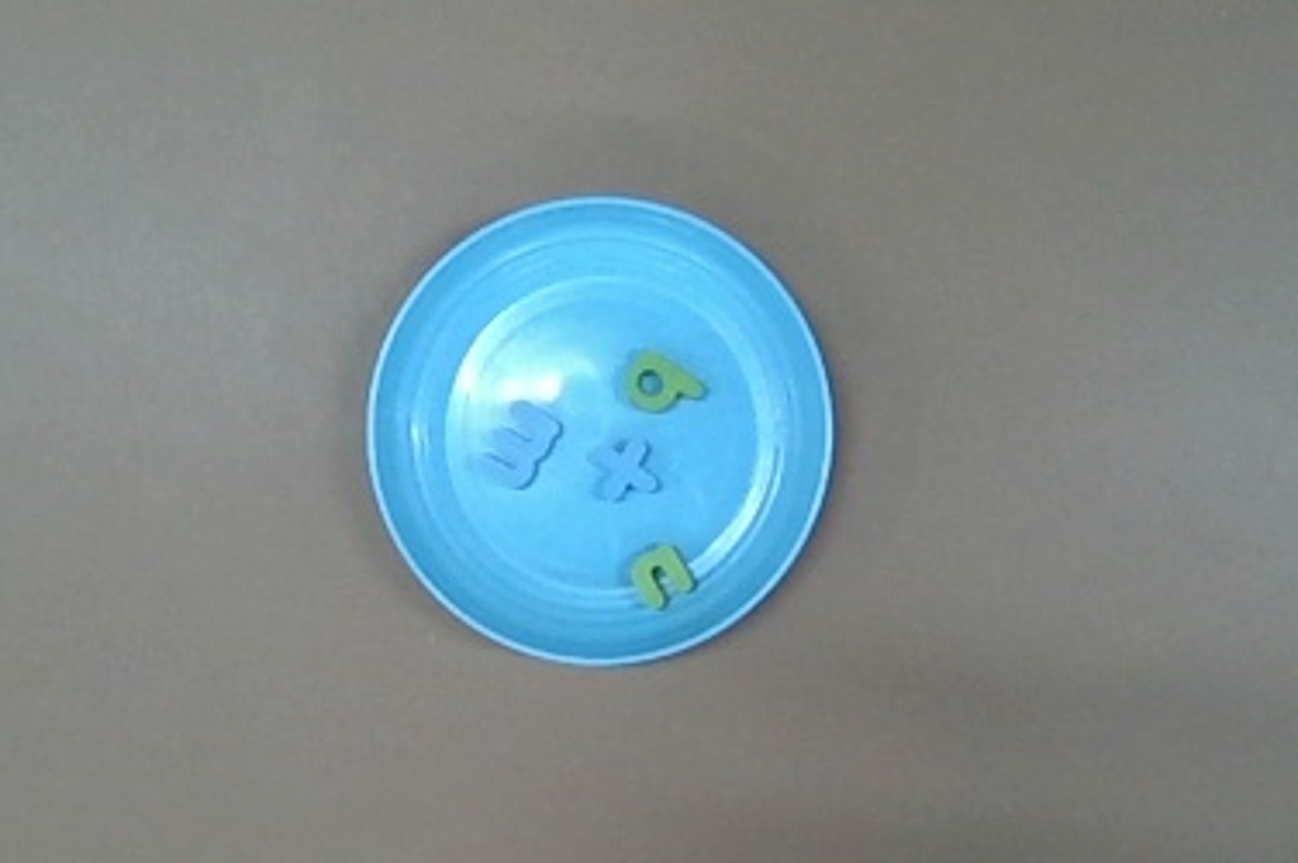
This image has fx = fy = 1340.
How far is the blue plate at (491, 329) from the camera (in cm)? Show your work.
Real span ~ 19.9 cm
Opposite edges: (602, 198), (602, 664)
Apparent span = 664 - 198 = 466 px
Depth = focal length * real span / apparent span = 1340 * 19.9 / 466 = 57.2 cm
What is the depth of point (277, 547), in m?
0.604
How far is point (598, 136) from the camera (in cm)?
58.3
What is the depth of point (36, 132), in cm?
58.3
